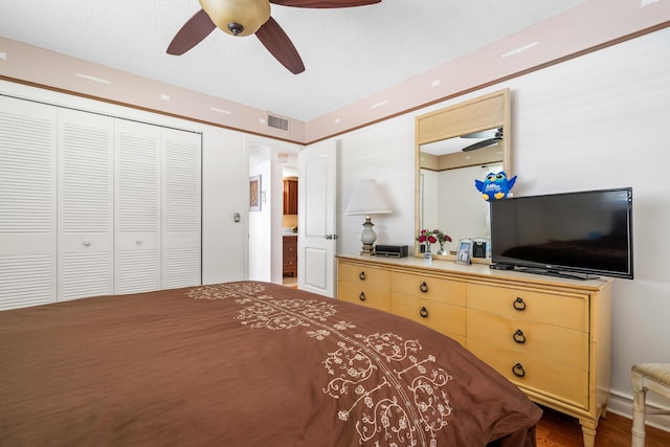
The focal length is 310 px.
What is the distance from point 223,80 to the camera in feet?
9.92

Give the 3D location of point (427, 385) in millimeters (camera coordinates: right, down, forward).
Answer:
(265, 465, 876)

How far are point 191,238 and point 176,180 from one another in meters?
0.62

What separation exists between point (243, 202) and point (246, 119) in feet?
3.28

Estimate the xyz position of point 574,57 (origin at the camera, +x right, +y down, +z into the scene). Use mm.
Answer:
(1586, -1104, 2027)

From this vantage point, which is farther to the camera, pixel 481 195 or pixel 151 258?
pixel 151 258

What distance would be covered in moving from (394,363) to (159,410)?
602 millimetres

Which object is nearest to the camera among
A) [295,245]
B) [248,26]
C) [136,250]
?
[248,26]

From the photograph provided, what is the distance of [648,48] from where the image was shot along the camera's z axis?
178 cm

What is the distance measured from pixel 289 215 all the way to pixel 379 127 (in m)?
3.92

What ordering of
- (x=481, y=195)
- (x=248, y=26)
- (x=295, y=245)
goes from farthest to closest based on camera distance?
(x=295, y=245) → (x=481, y=195) → (x=248, y=26)

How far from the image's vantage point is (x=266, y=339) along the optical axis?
1001 millimetres

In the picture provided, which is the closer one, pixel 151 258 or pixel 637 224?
pixel 637 224

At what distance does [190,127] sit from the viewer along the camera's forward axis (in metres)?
3.29

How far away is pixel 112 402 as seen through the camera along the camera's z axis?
65 cm

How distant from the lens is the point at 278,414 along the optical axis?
67 cm

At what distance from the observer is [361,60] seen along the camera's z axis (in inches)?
104

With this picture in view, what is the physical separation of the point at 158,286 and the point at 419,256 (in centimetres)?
259

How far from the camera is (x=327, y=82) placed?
3043mm

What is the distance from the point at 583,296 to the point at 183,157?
3.50 m

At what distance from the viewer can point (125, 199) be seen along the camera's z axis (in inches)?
115

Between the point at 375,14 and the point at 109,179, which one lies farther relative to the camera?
the point at 109,179

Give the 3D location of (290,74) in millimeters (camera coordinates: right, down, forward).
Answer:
(-420, -1404, 2887)
